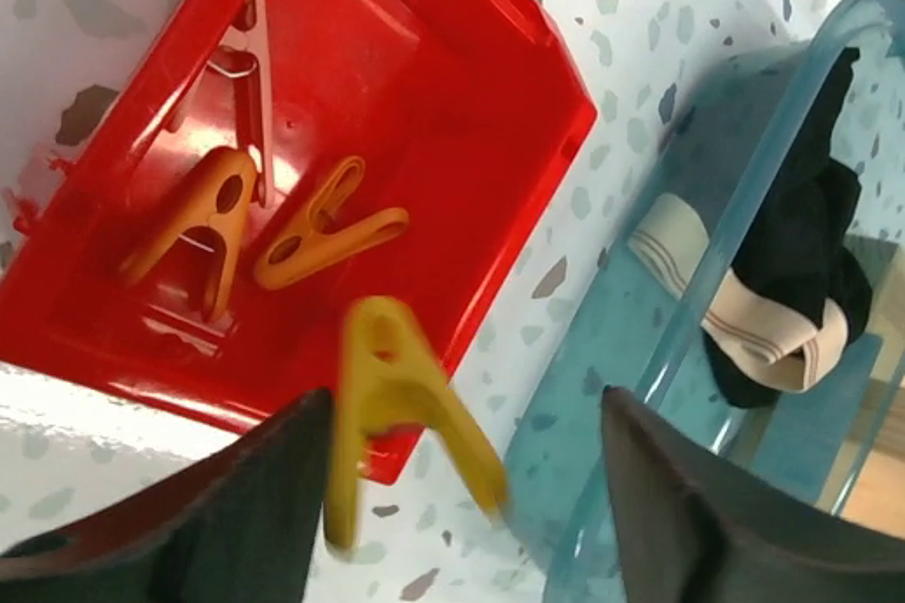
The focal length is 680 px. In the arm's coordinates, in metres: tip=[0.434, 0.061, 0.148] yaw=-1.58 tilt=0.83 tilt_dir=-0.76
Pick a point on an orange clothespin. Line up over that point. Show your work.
Orange clothespin: pixel (304, 247)
Where the gripper would land: (274, 278)
Gap right in the image ≈ 0.011 m
Gap up in the image ≈ 0.010 m
Image right, in the arm's axes = (cos(yaw), sin(yaw)) = (cos(-1.58), sin(-1.58)) = (-0.009, -1.000)
Image up, in the arm's axes = (-sin(yaw), cos(yaw)) = (1.000, -0.009)
Move = gap right * image right + gap up * image up = 0.011 * (-0.009, -1.000) + 0.010 * (1.000, -0.009) = (0.010, -0.011) m
New position = tip + move = (0.434, 0.061) + (0.010, -0.011) = (0.444, 0.050) m
Length of the move = sqrt(0.010^2 + (-0.011)^2) = 0.015 m
Already lined up (within 0.02 m)? 0.015 < 0.02, so yes
